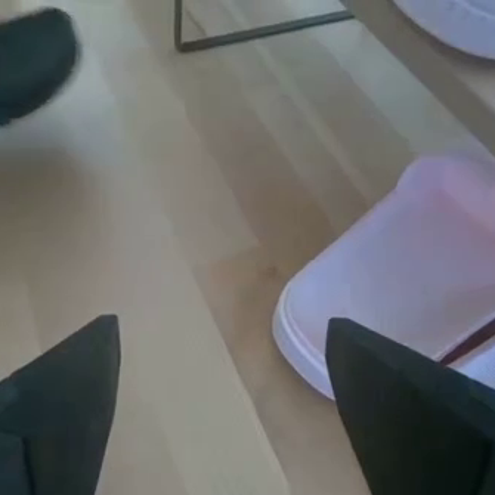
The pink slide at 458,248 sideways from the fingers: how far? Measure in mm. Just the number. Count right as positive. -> 151
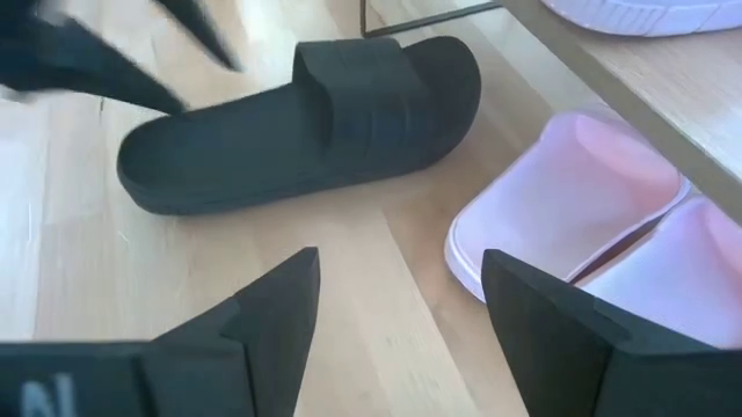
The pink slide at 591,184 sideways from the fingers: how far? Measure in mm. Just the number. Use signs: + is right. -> 154
